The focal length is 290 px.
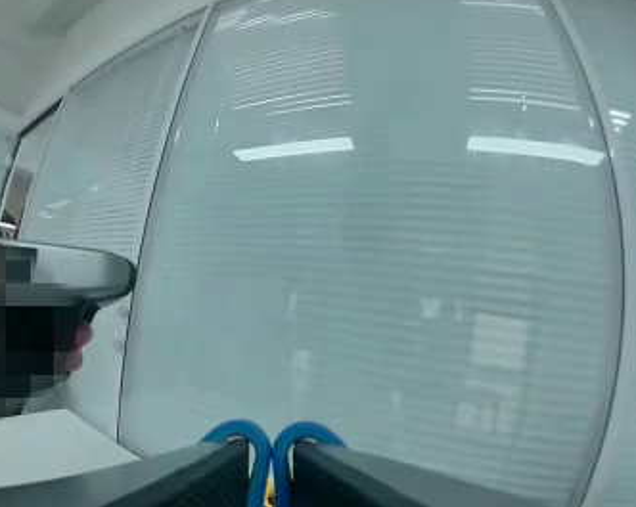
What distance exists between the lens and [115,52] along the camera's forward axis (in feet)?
3.477

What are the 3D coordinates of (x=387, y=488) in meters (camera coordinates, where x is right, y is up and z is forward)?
(0.021, -0.059, 0.060)

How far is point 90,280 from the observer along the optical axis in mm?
121

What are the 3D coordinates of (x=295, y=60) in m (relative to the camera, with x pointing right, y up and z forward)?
(-0.041, 0.498, 0.698)

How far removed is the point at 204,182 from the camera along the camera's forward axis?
2.250ft

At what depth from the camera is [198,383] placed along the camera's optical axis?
562mm

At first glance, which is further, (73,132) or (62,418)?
(73,132)

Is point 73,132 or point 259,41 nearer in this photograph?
point 259,41

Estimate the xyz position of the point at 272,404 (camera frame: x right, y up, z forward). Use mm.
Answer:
(-82, -295, 510)

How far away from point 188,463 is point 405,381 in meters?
0.467

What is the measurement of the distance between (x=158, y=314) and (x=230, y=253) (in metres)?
0.254

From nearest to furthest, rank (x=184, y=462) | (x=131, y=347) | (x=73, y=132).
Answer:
1. (x=184, y=462)
2. (x=131, y=347)
3. (x=73, y=132)

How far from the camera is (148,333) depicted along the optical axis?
0.631 meters

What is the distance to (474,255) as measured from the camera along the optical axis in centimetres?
48.0

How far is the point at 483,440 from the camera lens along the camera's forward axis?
1.308 ft

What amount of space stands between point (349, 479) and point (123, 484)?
0.061 meters

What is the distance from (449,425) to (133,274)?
51.2 centimetres

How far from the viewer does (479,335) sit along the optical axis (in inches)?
17.56

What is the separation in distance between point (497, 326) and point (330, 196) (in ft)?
1.241

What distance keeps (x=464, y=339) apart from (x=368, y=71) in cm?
58.5

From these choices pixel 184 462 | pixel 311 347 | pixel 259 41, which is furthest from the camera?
pixel 259 41

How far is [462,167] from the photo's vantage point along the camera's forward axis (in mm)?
520

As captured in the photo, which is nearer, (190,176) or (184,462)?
(184,462)
